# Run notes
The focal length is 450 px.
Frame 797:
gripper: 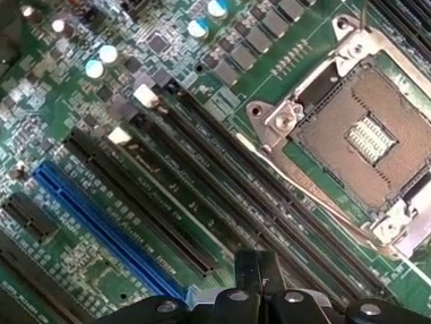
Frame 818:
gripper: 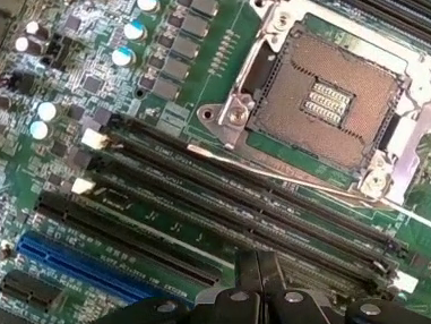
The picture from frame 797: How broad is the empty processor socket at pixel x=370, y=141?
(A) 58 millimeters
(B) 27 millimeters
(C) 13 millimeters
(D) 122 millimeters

A

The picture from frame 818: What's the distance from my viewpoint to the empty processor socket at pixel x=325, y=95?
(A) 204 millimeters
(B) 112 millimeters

A

